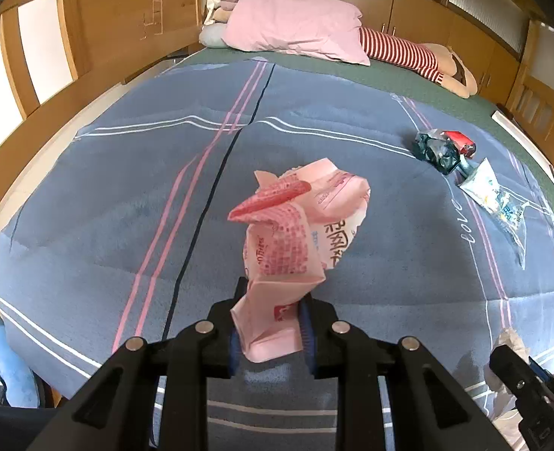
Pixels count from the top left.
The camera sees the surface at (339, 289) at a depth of 16.4 centimeters.
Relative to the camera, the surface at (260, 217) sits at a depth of 8.2 centimeters.
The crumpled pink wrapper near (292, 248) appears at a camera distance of 8.1 centimeters.
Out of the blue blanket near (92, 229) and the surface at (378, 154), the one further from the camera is the surface at (378, 154).
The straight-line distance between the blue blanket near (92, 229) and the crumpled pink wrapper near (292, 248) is 20.9 centimeters.
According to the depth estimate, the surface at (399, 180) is 24.4 centimeters from the camera.
